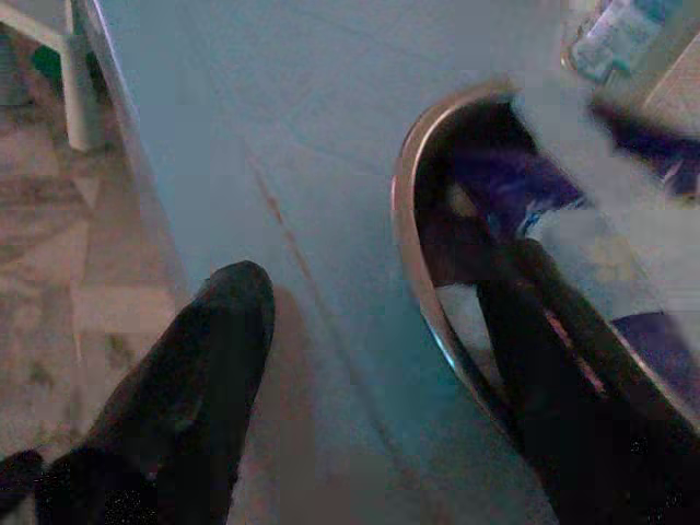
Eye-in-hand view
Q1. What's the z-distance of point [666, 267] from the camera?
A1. Maybe 10.3 cm.

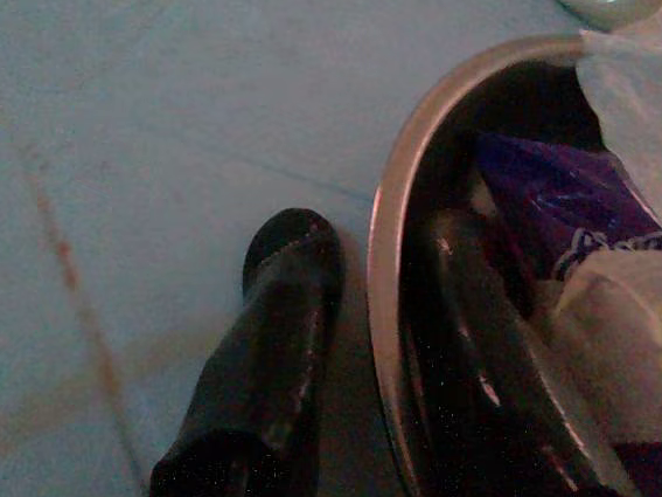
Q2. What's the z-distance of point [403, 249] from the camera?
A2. Maybe 7.9 cm.

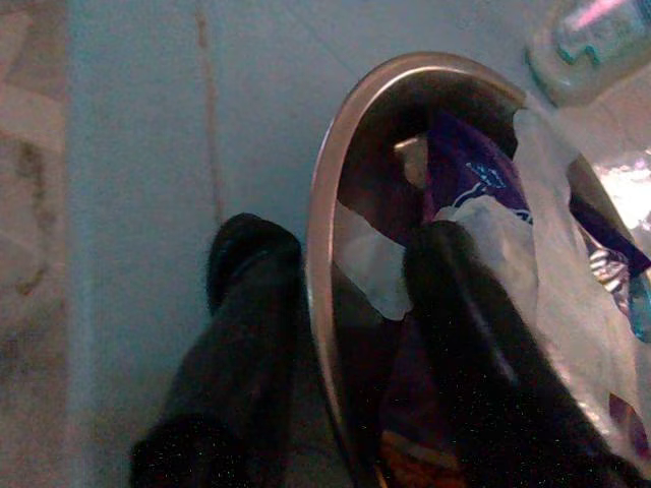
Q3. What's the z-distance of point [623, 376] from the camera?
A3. Maybe 11.8 cm.

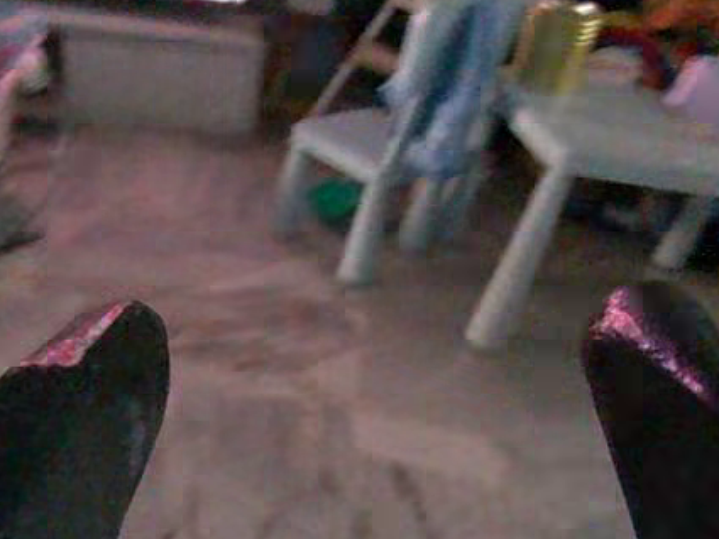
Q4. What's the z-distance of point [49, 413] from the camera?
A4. Maybe 6.7 cm.

